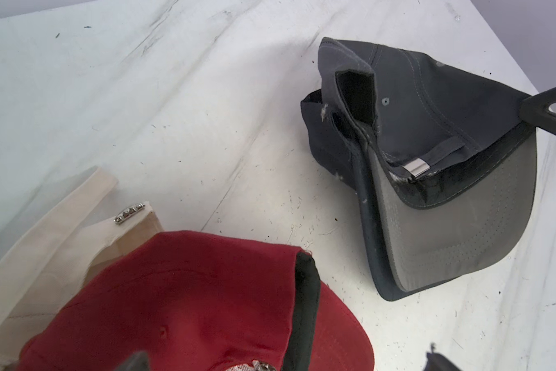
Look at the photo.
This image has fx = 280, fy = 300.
Vertical direction in the photo, the small metal buckle located at [128, 212] to the dark grey baseball cap located at [417, 129]: up.
Sliding the red cloth located at [196, 298] over to the small metal buckle located at [128, 212] would move it in the image in this vertical direction: up.
Horizontally in the image, the dark grey baseball cap located at [417, 129] is, relative to the small metal buckle located at [128, 212], to the right.
With the dark grey baseball cap located at [417, 129] as the reference, the red cloth located at [196, 298] lies to the left in the picture.
Along the camera's depth axis, the dark grey baseball cap located at [417, 129] relative to the red cloth located at [196, 298] is farther.
